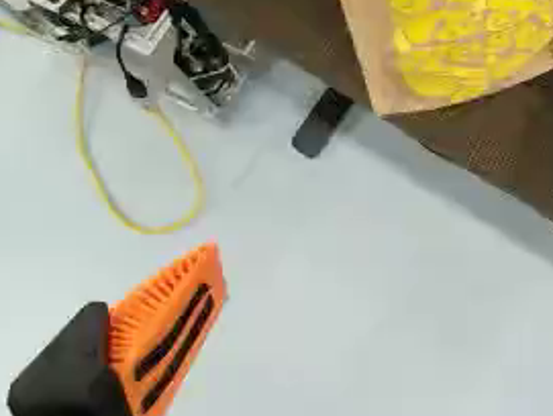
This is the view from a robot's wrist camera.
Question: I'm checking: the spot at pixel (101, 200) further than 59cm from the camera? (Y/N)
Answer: Y

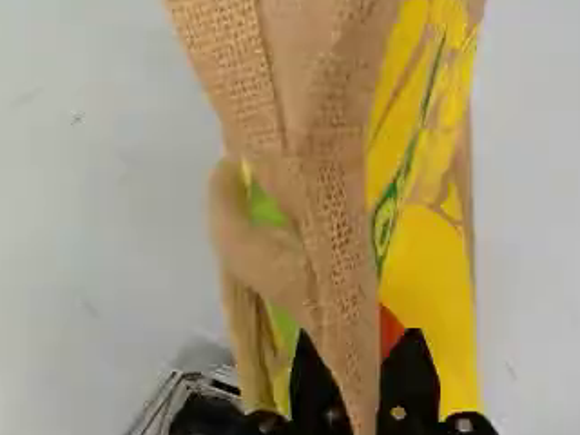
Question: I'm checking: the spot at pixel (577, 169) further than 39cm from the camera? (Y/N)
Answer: Y

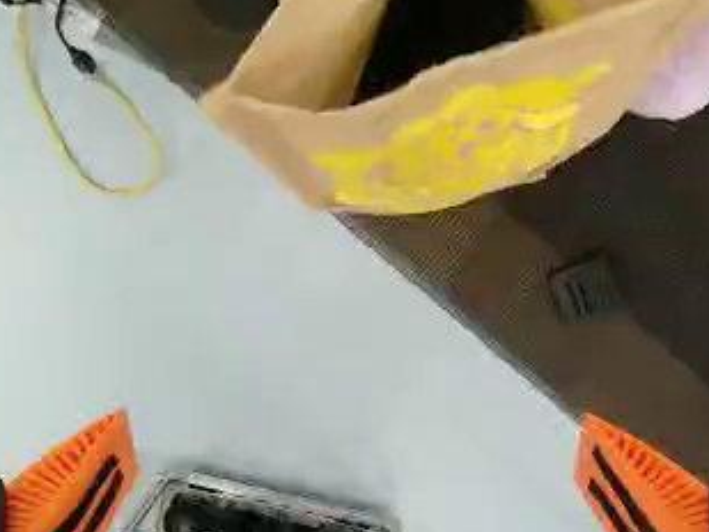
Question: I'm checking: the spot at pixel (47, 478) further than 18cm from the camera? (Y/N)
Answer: N

